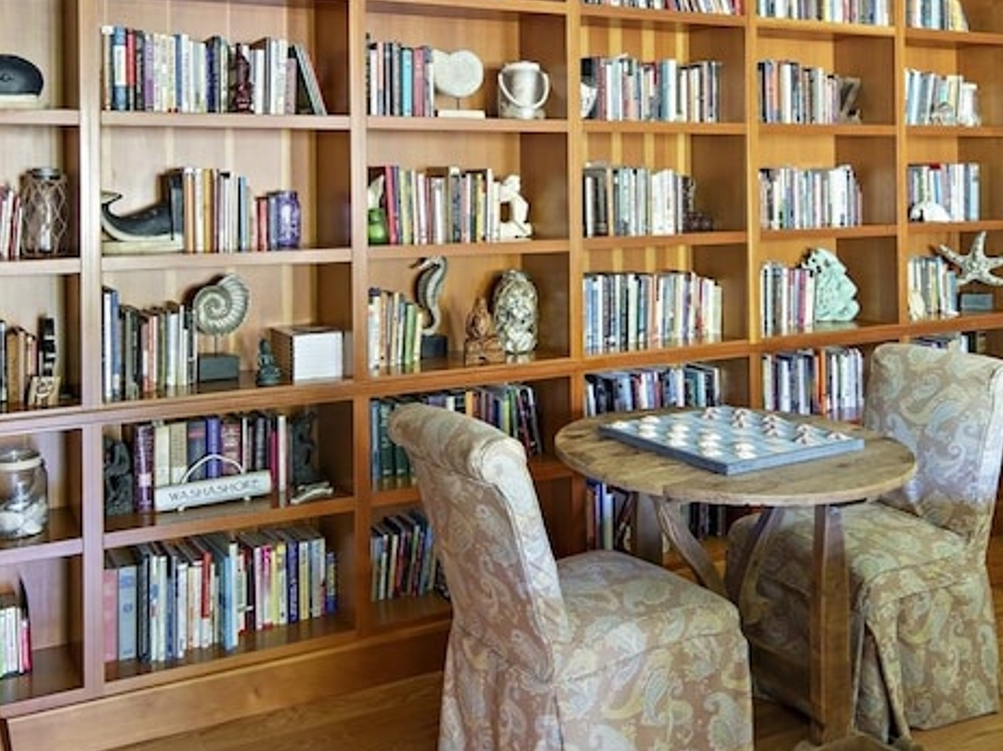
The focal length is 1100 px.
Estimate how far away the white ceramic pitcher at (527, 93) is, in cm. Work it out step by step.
Endpoints: (524, 60), (524, 119)
Physical size ≈ 16.9 cm
Size in the image = 119 − 60 = 59 px
Distance = focal length × physical size ÷ size in the image = 1100 × 16.9 ÷ 59 = 315.1 cm
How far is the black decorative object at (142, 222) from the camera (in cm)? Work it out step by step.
Endpoints: (100, 222), (181, 222)
Physical size ≈ 20.1 cm
Size in the image = 181 − 100 = 81 px
Distance = focal length × physical size ÷ size in the image = 1100 × 20.1 ÷ 81 = 273.0 cm
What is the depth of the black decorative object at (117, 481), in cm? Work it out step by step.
Endpoints: (118, 437), (119, 515)
Physical size ≈ 19.4 cm
Size in the image = √((119 − 118)² + (515 − 437)²) = 78 px
Distance = focal length × physical size ÷ size in the image = 1100 × 19.4 ÷ 78 = 273.6 cm
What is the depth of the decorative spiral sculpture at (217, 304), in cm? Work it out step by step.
Endpoints: (221, 275), (221, 336)
Physical size ≈ 16.0 cm
Size in the image = 336 − 275 = 61 px
Distance = focal length × physical size ÷ size in the image = 1100 × 16.0 ÷ 61 = 288.5 cm
